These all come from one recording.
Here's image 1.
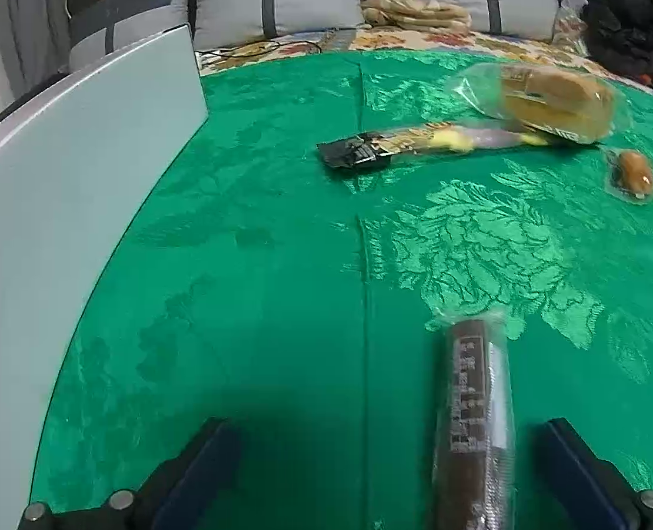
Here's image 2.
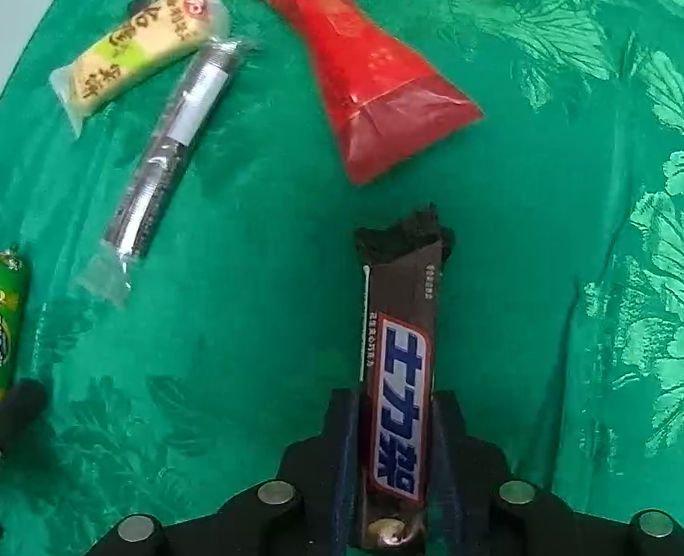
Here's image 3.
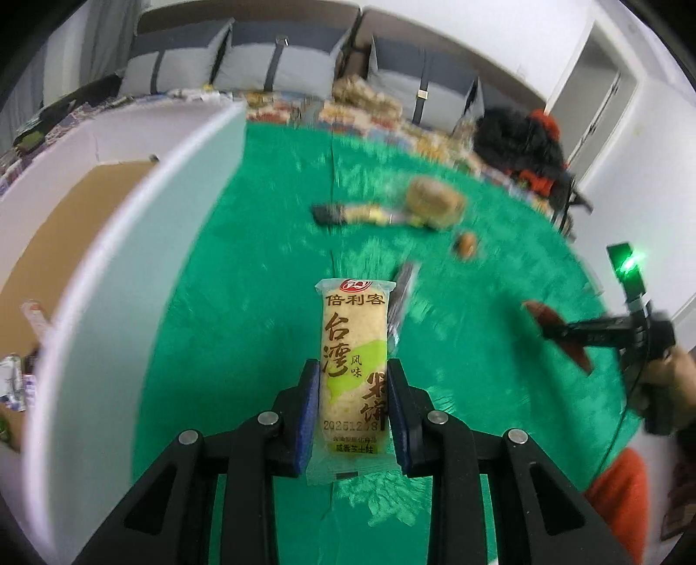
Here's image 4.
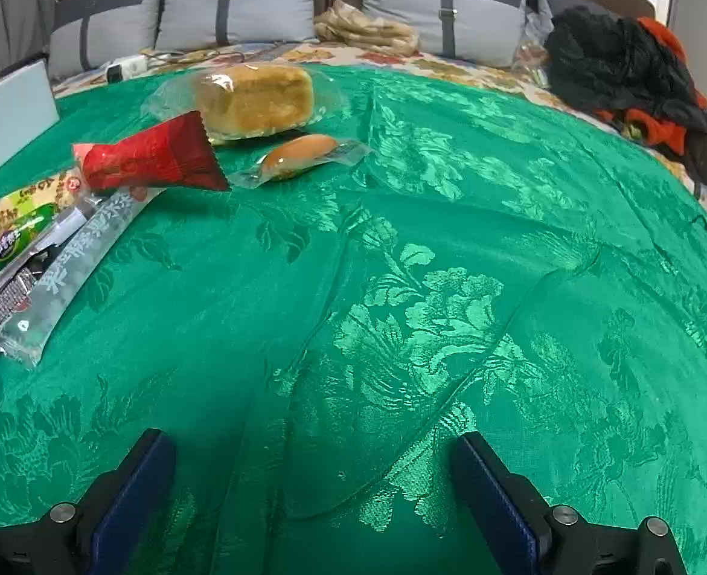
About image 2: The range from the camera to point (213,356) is 0.158 m.
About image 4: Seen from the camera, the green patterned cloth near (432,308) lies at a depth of 0.155 m.
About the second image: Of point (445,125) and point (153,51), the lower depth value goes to point (445,125).
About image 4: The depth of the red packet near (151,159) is 0.151 m.
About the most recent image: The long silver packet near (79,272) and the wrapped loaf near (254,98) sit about 0.153 m from each other.
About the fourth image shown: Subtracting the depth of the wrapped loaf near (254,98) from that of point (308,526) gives -0.126 m.
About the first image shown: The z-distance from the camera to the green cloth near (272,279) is 0.160 m.
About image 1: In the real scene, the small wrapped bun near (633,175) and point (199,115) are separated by 0.356 m, point to point.
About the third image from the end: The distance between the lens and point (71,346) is 0.179 m.
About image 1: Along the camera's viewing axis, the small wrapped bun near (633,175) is 0.177 m out.
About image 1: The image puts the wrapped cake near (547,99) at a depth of 0.185 m.
